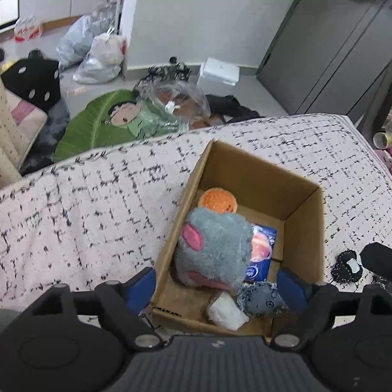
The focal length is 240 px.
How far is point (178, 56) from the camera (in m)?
1.10
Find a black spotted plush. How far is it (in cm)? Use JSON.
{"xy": [35, 78], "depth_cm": 63.3}
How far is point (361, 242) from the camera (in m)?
0.39
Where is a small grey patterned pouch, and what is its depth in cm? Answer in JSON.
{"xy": [259, 299], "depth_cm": 23.4}
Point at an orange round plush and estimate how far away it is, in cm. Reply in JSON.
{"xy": [218, 200], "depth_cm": 29.5}
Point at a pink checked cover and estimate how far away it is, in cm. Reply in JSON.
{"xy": [91, 205], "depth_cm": 27.2}
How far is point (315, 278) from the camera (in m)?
0.23
